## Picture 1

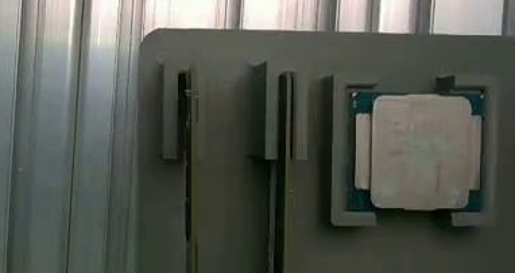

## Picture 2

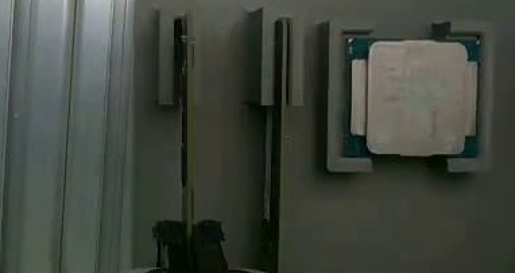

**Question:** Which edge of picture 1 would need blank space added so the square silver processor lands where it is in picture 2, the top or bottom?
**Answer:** bottom

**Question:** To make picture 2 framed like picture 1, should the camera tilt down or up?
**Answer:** up

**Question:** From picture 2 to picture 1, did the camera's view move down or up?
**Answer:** up

